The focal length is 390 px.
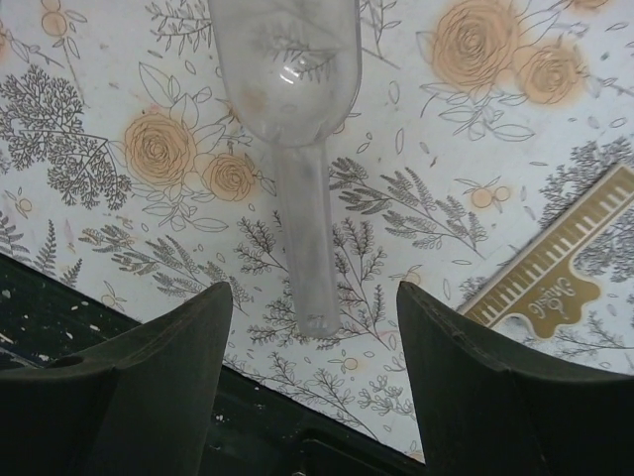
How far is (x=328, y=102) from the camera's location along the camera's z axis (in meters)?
0.201

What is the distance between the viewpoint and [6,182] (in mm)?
224

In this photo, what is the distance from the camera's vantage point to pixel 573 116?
19.7 cm

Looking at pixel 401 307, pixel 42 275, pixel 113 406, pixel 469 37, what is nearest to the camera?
pixel 113 406

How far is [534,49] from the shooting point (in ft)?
0.617

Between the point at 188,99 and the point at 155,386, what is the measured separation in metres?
0.165

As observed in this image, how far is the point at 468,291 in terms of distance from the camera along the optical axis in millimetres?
231

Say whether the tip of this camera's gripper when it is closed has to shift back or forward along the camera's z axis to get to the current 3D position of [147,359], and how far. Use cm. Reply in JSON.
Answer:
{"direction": "back", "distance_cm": 7.1}

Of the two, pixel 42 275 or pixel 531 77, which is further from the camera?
pixel 42 275

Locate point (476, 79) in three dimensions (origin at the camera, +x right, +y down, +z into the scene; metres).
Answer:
(0.080, -0.082, 0.194)

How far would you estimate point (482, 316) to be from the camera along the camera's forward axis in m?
0.227

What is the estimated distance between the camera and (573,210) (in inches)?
8.20

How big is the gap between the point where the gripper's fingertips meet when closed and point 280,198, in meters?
0.084

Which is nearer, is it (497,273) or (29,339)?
(497,273)

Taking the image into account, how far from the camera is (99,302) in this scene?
0.250 meters

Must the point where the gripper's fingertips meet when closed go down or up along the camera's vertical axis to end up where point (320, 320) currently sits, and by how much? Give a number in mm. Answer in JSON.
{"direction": "down", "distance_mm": 30}

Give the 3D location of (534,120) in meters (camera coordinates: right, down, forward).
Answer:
(0.112, -0.063, 0.199)

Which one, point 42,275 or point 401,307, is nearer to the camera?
point 401,307

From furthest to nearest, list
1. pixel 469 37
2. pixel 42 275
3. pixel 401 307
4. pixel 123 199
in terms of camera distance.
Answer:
pixel 42 275, pixel 123 199, pixel 469 37, pixel 401 307

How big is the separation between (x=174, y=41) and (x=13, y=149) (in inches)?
4.45

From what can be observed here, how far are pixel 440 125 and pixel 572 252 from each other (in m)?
0.101

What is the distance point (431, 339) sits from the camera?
0.106m

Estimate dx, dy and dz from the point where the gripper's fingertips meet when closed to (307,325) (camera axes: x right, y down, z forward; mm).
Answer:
(-5, 33, 95)

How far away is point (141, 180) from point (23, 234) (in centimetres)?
8.6

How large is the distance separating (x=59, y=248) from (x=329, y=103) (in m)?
0.184

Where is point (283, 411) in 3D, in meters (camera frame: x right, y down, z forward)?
(-0.023, 0.117, 0.268)
